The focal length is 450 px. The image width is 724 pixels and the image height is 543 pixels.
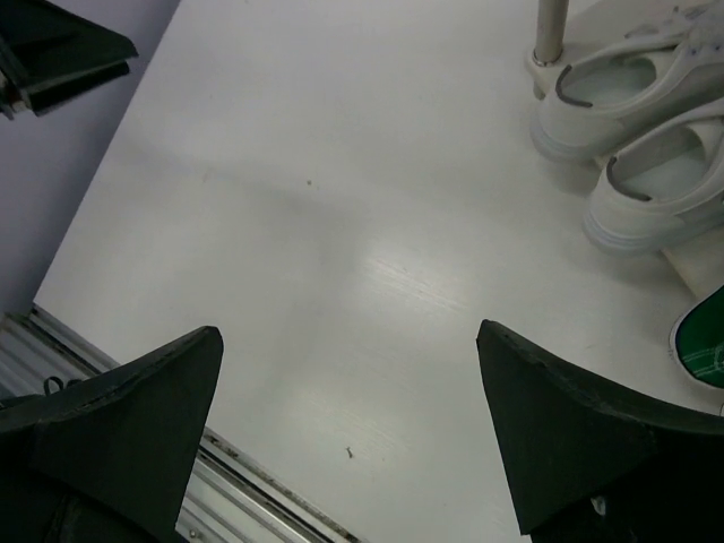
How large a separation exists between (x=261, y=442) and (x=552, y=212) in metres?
0.427

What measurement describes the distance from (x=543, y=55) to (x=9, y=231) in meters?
0.755

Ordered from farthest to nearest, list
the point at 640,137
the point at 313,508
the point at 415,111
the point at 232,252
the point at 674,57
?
the point at 232,252 → the point at 415,111 → the point at 313,508 → the point at 640,137 → the point at 674,57

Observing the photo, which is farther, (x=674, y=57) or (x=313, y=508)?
(x=313, y=508)

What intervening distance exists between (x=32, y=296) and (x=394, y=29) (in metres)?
0.702

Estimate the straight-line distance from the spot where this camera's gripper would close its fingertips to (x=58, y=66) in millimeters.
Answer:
291

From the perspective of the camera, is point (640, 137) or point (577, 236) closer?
point (640, 137)

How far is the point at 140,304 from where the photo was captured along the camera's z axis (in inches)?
24.60

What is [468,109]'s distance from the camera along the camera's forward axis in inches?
20.86

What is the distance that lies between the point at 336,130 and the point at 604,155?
318 millimetres

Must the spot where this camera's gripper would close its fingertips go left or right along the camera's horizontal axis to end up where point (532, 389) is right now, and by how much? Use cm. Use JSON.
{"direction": "right", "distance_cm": 4.3}

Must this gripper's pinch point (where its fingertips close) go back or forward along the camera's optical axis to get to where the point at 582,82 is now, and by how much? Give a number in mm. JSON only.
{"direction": "forward", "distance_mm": 210}

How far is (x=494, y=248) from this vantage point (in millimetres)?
493

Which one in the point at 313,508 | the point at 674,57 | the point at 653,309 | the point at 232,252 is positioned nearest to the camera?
the point at 674,57

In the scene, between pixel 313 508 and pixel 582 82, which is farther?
pixel 313 508

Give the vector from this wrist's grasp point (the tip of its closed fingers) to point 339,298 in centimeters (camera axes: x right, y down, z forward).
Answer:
(-2.4, 0.9, 38.8)

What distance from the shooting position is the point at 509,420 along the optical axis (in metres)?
0.117

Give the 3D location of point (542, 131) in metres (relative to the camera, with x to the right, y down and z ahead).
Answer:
(0.160, -0.128, 0.398)

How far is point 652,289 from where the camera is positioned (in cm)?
43.9

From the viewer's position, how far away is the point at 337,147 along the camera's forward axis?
0.574 meters

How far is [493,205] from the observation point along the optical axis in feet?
1.645

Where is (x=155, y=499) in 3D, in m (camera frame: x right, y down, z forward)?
(-0.048, 0.052, 0.101)

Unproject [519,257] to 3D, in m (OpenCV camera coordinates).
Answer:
(0.168, -0.019, 0.483)

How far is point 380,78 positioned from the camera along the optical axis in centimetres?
57.2

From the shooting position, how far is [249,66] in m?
0.640

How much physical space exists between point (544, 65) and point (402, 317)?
11.82 inches

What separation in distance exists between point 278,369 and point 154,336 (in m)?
0.196
